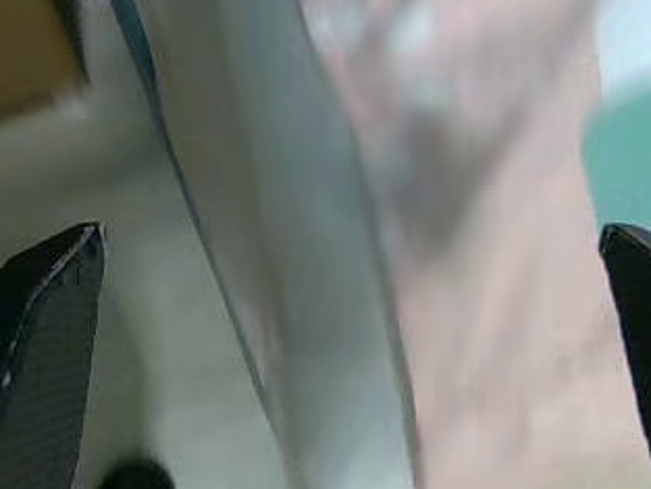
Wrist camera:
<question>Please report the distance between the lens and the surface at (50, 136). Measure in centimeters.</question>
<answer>I'd say 78.7 centimetres.</answer>
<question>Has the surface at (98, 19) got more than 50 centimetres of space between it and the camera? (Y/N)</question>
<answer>Y</answer>
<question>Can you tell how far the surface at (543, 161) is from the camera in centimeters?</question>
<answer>21.9 centimetres, roughly.</answer>
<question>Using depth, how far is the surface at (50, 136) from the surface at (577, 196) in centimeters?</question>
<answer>Just about 65.9 centimetres.</answer>
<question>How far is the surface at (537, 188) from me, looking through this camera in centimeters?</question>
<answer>I'd say 22.0 centimetres.</answer>
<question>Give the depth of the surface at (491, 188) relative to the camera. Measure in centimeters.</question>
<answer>Its depth is about 21.9 centimetres.</answer>
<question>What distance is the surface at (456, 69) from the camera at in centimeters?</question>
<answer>Roughly 21.8 centimetres from the viewpoint.</answer>
